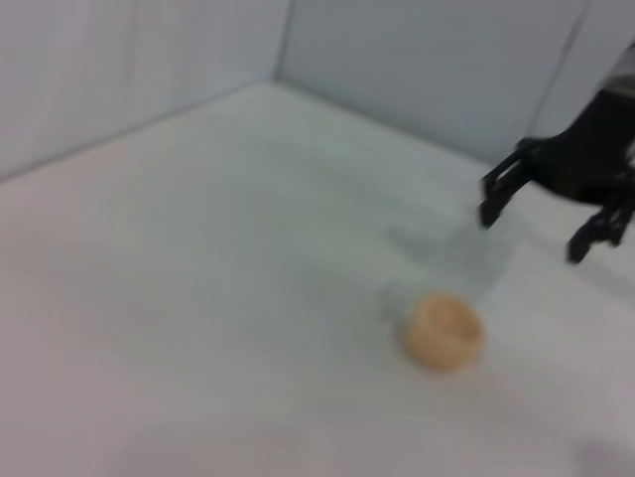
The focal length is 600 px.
Tell me the distance from the camera to point [263, 35]. In cm, please. Just the number. 85.8
How far does point [586, 29] lie from the point of view of this shot, in cm? Just the number. 80.8
quick q: point [392, 252] under 100 cm from the cam? yep
Using depth, how far is point [521, 200] from point [586, 29], in cm? Just the number. 24.1
How far is point [519, 126] from me, looking through this camera, in cm? Just the number. 88.4
Tell me how far into the scene point [131, 426] sits, measured from the camera. In cm, please. Just the number. 33.8
